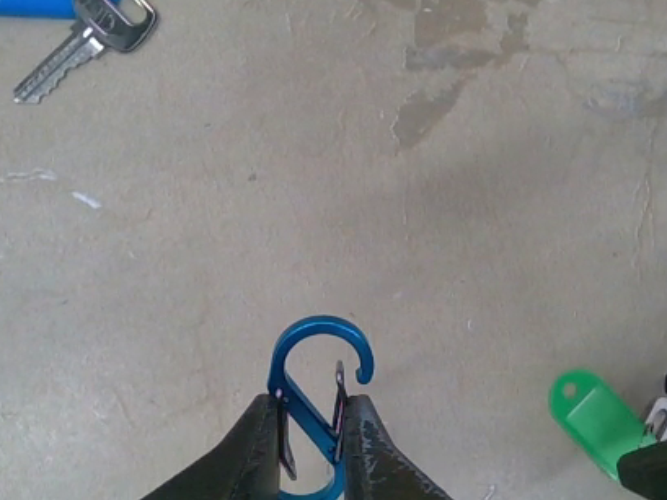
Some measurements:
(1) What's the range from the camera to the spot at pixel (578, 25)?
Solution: 0.244 m
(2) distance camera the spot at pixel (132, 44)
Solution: 0.215 m
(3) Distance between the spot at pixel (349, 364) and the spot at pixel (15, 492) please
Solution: 0.113 m
